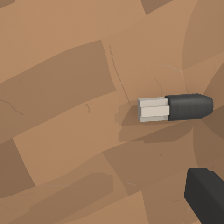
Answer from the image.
Question: How much more must the gripper move forward for its fingers to be level with the plug (inches)? Tell me briefly.
Answer: Roughly 1 inch ahead of the tips.

Question: What translation, sideways and vertical only, points the jaws at the plug (inches)? Tell me briefly.
Answer: 2 inches right and 1 inch up, roughly.

